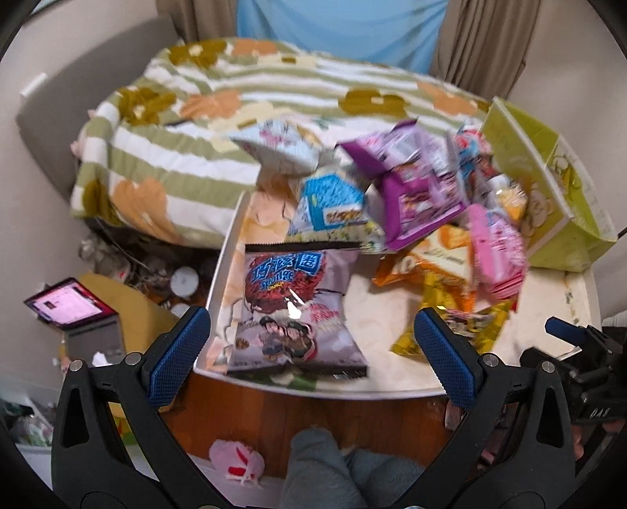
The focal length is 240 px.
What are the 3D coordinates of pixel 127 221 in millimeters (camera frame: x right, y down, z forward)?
(-585, -57, 595)

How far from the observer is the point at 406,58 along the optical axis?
115.5cm

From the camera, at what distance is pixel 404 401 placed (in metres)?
0.789

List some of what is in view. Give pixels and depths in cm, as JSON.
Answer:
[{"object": "grey bag", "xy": [294, 305], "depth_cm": 17.8}, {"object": "purple bag", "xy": [412, 188], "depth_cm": 19.0}]

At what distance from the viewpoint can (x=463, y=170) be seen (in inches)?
11.59

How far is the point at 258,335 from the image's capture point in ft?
0.579

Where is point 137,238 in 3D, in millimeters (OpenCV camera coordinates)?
(-734, -7, 817)

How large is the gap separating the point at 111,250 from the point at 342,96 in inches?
46.43

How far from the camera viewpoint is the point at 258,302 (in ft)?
0.614

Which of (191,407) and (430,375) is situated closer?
(430,375)

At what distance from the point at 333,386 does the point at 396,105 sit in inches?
35.69

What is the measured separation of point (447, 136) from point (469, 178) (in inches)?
2.78

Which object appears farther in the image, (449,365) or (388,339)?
(388,339)

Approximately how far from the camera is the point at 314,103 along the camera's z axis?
75.8 cm

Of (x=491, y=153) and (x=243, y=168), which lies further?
(x=243, y=168)

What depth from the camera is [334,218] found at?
217 millimetres

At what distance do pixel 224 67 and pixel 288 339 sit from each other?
3.870 ft

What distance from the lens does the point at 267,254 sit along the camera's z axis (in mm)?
236
